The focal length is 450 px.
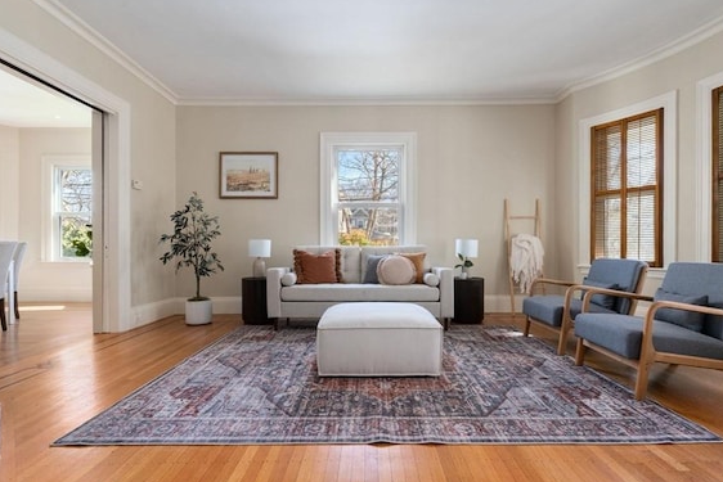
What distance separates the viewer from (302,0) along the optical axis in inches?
139

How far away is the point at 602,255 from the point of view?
522 centimetres

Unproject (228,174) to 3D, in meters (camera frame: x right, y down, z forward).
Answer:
(-1.78, -0.90, 6.01)

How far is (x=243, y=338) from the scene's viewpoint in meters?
4.45

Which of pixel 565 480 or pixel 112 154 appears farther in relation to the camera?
pixel 112 154

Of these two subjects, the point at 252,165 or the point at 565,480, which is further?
the point at 252,165

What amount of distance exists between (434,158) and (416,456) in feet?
15.0

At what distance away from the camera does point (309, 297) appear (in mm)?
4909

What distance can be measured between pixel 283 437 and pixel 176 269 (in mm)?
4348

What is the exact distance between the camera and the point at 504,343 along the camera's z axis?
163 inches

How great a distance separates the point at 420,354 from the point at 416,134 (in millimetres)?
3666

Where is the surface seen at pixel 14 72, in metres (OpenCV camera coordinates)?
(-2.70, -1.31, 3.52)

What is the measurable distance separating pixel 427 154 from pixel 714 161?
3065 mm

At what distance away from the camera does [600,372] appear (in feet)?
10.5

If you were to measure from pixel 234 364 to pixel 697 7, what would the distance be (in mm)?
4705

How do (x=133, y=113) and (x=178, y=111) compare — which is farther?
(x=178, y=111)

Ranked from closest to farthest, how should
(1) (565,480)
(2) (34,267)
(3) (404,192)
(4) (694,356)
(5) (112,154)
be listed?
(1) (565,480), (4) (694,356), (5) (112,154), (3) (404,192), (2) (34,267)

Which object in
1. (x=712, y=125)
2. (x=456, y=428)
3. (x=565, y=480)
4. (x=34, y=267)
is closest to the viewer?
(x=565, y=480)

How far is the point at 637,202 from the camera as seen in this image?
480cm

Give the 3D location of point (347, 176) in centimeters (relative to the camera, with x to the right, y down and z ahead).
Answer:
(-18, -88, 608)

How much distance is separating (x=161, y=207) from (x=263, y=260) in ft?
4.65

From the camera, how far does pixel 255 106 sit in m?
6.01

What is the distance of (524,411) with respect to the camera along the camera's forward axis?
2.45m
